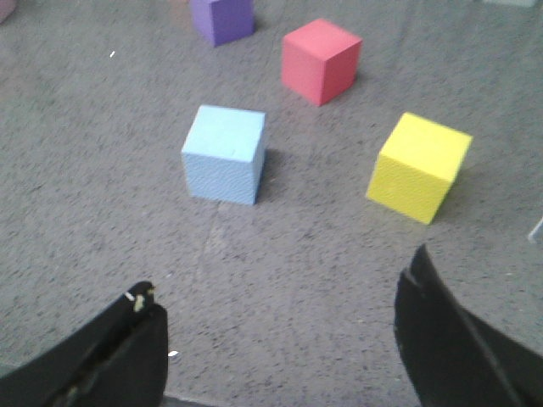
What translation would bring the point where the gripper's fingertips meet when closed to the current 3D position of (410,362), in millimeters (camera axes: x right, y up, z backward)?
(32, -10, 11)

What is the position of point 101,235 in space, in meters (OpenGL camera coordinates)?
(-0.142, -0.035, -0.355)

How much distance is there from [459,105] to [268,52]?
239mm

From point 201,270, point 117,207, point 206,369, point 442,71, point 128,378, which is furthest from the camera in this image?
point 442,71

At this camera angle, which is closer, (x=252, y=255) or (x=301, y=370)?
(x=301, y=370)

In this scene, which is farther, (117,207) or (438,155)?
(117,207)

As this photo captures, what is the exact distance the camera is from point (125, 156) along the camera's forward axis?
0.413 metres

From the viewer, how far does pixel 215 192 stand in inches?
14.66

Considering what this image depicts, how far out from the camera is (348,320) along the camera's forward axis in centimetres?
31.3

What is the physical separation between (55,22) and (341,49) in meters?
0.393

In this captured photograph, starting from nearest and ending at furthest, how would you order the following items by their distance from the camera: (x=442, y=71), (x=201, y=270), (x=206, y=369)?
(x=206, y=369) < (x=201, y=270) < (x=442, y=71)

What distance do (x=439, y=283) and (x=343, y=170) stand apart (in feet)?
1.015

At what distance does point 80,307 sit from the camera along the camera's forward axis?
315 millimetres

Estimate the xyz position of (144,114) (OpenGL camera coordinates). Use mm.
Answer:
(-134, 85, -452)

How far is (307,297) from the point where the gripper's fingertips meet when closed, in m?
0.215

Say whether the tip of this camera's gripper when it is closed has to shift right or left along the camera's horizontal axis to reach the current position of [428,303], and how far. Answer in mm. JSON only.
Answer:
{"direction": "right", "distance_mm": 33}

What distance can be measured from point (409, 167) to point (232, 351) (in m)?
0.195

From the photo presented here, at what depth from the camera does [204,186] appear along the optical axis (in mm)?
370

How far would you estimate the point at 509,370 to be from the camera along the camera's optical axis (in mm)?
69

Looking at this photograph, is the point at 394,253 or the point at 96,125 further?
the point at 96,125

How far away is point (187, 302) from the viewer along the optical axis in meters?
0.319

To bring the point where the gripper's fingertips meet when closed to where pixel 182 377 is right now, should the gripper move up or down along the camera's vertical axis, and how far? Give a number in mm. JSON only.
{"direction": "down", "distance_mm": 93}

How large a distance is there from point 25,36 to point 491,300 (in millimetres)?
604

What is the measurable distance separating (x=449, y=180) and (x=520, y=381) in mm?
280

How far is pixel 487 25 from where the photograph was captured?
0.591m

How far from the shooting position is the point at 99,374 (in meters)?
0.079

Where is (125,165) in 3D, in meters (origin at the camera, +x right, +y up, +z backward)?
(-0.139, 0.027, -0.405)
